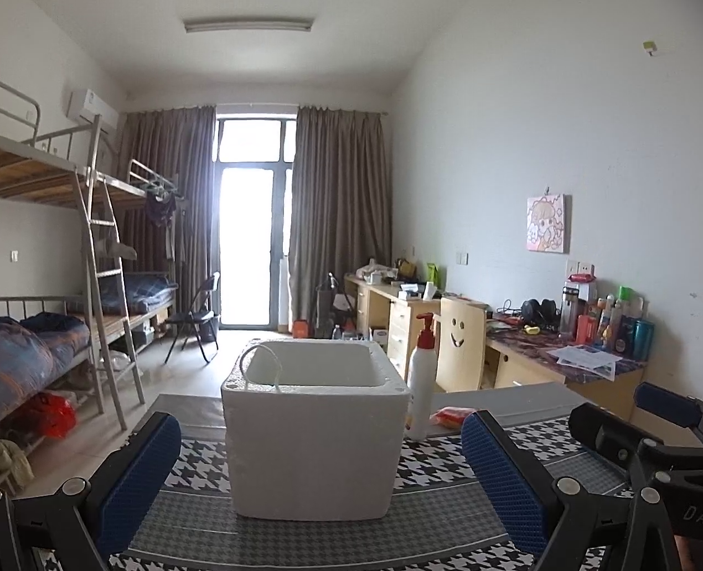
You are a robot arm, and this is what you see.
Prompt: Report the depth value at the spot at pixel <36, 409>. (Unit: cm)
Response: Approximately 110.2 centimeters.

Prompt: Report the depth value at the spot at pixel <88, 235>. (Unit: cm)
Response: Approximately 140.0 centimeters.

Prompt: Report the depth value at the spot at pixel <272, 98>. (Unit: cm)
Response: Approximately 367.4 centimeters.

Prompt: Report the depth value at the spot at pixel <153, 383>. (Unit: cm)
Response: Approximately 222.2 centimeters.

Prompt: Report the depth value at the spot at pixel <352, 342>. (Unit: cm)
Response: Approximately 46.0 centimeters.

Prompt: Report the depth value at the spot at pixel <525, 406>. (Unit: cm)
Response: Approximately 62.3 centimeters.

